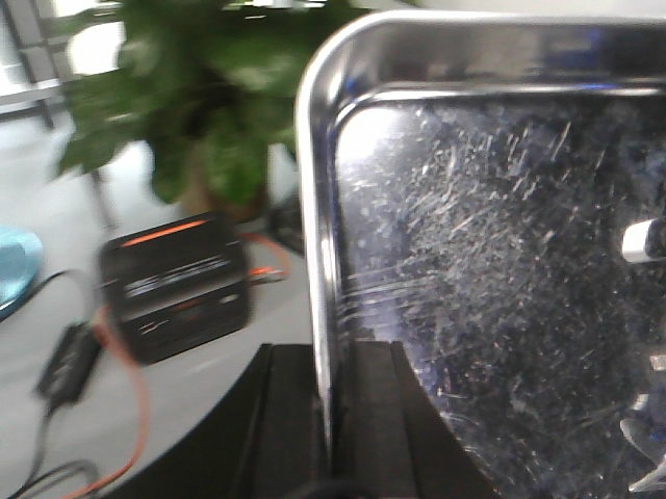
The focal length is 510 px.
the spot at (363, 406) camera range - 85 mm.
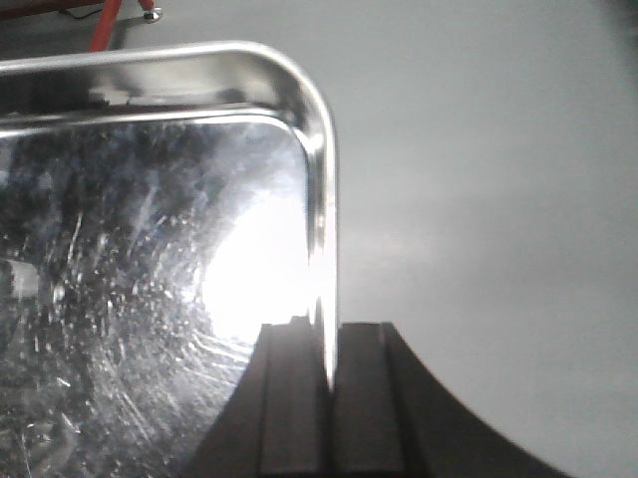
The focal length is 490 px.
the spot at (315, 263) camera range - 177 mm.
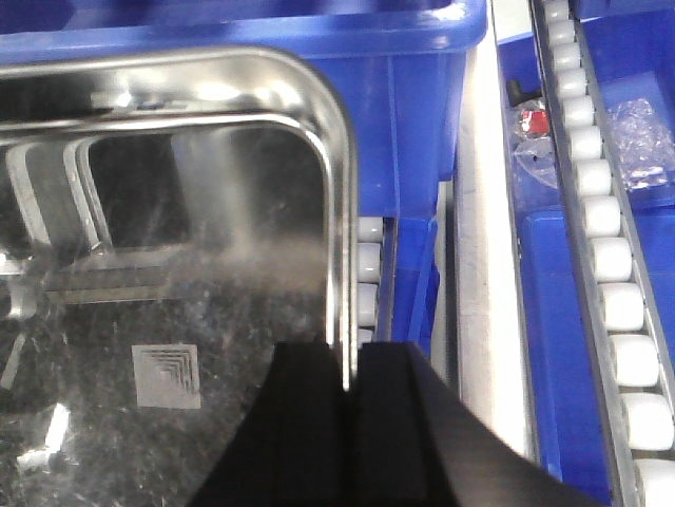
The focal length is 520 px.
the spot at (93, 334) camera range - 211 mm.
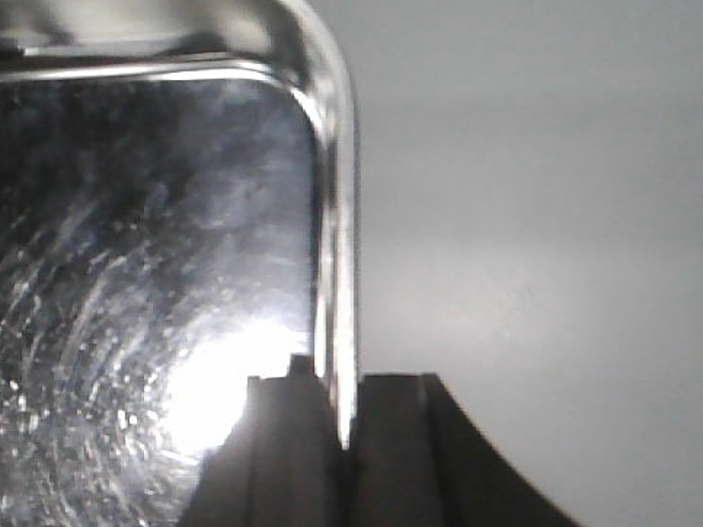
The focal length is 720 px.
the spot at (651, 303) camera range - 1212 mm.
